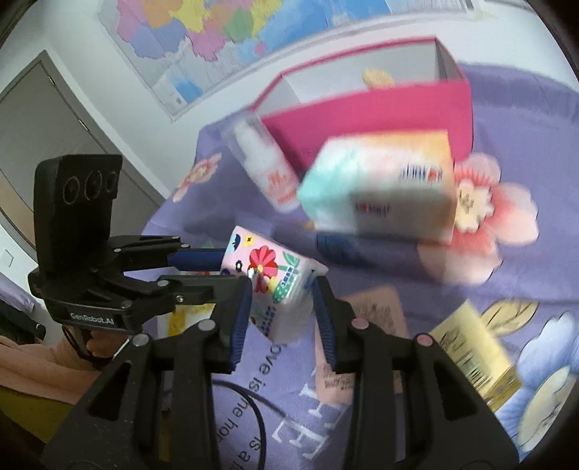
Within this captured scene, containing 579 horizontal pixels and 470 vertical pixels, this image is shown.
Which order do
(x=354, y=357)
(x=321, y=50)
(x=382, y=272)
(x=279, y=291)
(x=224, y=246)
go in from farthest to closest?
1. (x=321, y=50)
2. (x=224, y=246)
3. (x=382, y=272)
4. (x=279, y=291)
5. (x=354, y=357)

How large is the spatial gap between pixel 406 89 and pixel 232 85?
47.8 cm

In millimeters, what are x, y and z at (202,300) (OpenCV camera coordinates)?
(-47, 44, 121)

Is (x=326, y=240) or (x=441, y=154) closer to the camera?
(x=441, y=154)

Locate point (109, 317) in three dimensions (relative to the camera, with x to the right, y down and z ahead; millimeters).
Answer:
(-85, 45, 78)

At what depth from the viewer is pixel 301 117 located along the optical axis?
8.71 inches

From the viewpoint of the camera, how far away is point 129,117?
834 mm

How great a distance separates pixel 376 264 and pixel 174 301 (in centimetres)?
14.4

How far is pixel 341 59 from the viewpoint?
0.899ft

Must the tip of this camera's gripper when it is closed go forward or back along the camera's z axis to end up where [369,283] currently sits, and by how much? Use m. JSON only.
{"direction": "forward", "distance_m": 0.029}

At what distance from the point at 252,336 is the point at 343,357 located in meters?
0.136

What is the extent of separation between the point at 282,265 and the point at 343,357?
0.208ft

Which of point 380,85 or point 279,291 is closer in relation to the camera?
point 279,291

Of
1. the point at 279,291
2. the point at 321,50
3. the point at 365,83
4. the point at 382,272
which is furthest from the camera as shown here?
the point at 321,50

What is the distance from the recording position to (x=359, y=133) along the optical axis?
205mm

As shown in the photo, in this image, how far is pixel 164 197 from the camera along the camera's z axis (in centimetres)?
144.5

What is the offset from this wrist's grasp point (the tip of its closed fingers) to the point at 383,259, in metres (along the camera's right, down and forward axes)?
(0.076, -0.012, 0.026)

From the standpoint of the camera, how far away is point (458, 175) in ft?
0.550

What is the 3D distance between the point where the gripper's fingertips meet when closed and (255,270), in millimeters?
20

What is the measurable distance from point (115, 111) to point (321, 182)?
1.304 metres

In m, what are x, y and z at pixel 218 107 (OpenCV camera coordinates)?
(-0.186, -0.352, 0.566)

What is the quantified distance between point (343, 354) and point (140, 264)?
0.552 ft

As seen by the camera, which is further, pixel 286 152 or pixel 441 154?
pixel 286 152

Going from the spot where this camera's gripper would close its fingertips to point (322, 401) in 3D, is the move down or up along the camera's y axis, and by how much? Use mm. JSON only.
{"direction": "down", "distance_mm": 85}

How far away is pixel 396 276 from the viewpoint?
148 mm

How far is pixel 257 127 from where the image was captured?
8.12 inches

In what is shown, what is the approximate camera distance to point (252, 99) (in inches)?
19.46
